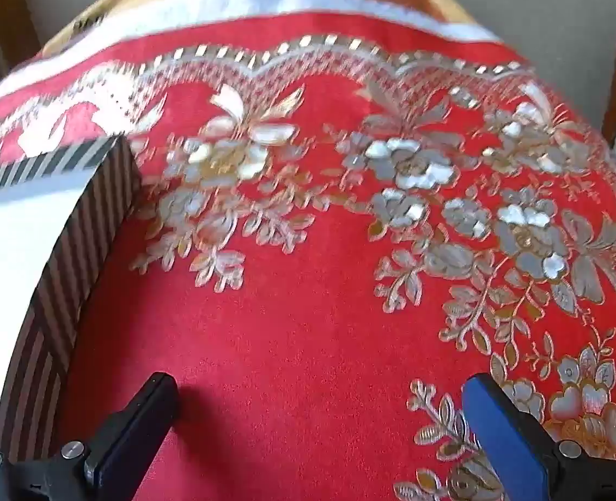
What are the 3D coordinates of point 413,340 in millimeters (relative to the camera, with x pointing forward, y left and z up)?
(120, -40, -34)

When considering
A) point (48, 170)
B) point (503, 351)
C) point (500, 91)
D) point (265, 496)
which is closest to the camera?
point (265, 496)

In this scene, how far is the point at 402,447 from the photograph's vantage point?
95 mm

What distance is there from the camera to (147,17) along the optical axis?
0.253 m

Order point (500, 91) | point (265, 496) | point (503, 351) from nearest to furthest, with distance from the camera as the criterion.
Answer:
1. point (265, 496)
2. point (503, 351)
3. point (500, 91)

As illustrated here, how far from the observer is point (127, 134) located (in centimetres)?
22.4

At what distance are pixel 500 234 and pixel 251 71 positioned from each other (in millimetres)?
210

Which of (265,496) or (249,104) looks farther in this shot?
(249,104)

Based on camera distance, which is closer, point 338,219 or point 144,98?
point 338,219

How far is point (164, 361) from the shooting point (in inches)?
4.63

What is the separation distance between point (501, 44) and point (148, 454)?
39.6 centimetres

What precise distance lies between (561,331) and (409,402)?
8.2cm

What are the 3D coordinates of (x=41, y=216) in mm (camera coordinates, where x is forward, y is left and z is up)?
(172, 177, 27)

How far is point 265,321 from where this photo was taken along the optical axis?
0.418ft

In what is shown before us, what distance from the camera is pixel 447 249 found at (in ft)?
0.477

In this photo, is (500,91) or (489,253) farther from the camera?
(500,91)

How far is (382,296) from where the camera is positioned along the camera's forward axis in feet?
0.434

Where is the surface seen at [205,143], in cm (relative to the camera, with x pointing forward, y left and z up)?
(20.6, 6.7, 7.1)

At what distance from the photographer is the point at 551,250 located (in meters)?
0.144

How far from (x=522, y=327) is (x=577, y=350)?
32 millimetres

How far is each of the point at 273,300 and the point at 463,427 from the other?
0.289 ft

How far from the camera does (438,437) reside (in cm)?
9.6

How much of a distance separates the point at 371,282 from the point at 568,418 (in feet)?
0.344
